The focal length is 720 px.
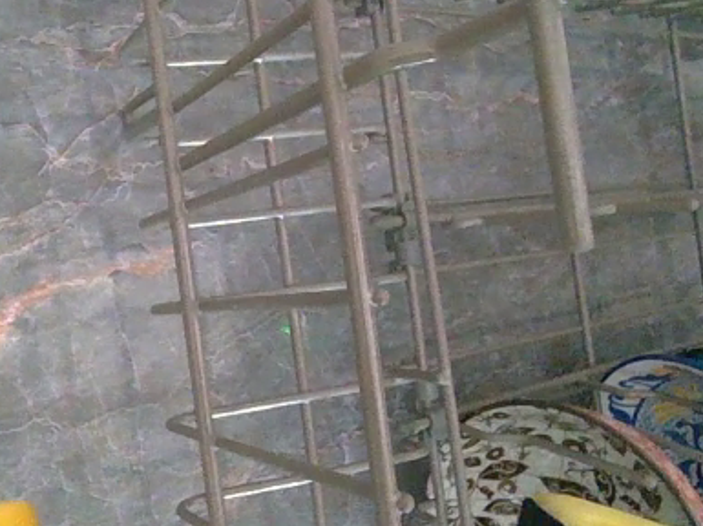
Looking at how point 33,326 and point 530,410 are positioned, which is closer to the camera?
point 33,326

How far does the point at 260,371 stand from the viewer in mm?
302

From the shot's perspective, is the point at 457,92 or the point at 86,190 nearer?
the point at 86,190

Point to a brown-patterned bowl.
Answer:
(550, 486)

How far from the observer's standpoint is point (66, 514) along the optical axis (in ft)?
0.822

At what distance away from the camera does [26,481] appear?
0.244 metres

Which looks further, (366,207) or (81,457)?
(366,207)

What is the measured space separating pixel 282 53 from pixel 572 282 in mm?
217

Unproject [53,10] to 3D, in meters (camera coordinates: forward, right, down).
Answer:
(0.266, -0.115, -0.098)

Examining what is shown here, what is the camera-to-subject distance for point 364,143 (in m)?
0.339

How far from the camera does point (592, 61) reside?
455 millimetres

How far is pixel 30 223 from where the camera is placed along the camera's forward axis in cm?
25.4

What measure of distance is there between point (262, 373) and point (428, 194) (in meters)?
0.128

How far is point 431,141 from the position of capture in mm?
373

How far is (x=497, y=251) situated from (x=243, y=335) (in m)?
0.157

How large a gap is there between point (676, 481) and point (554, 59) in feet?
0.668

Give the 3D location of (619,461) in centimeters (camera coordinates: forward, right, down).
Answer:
(30.1, 10.7, 8.0)

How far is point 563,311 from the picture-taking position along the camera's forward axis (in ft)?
1.368
